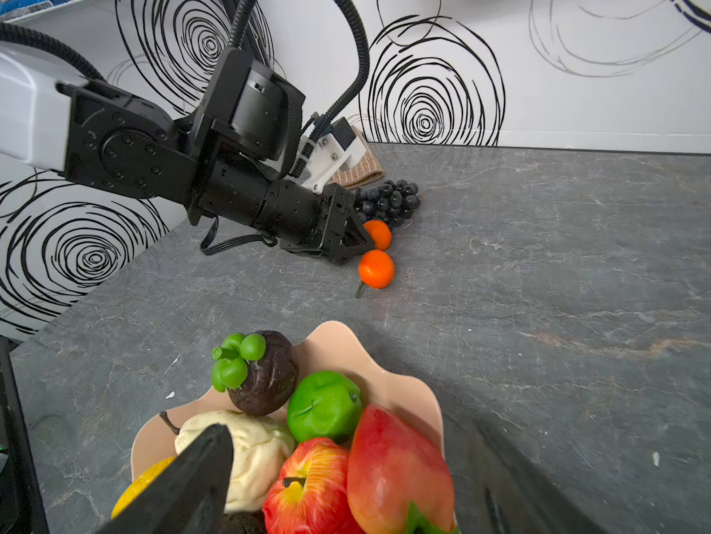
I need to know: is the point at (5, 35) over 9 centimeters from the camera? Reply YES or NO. YES
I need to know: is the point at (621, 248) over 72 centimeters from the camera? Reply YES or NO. NO
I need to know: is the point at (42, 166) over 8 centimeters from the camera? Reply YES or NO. YES
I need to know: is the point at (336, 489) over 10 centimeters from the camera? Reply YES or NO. YES
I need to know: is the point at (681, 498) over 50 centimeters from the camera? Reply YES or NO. NO
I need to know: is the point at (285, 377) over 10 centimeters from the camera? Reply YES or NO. YES
